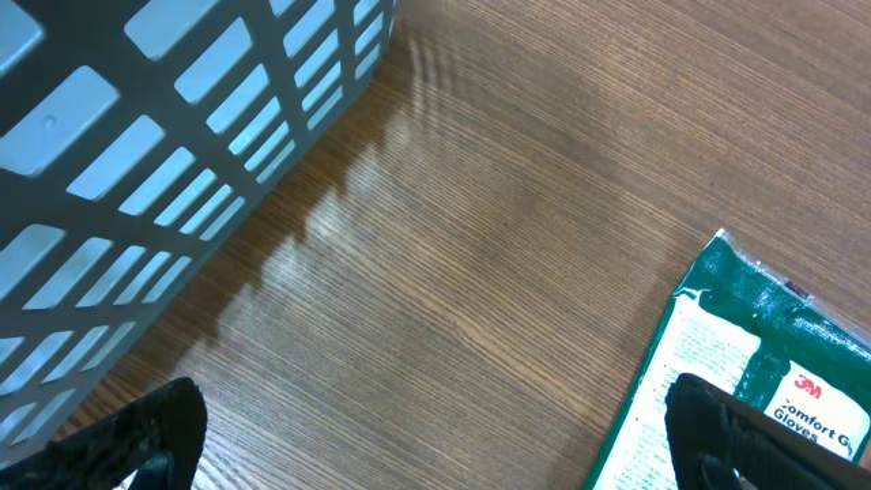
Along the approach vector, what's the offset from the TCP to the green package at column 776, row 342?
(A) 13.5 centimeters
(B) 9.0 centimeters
A
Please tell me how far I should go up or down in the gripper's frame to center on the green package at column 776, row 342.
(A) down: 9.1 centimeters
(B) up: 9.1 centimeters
A
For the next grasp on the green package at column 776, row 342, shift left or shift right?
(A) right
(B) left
A
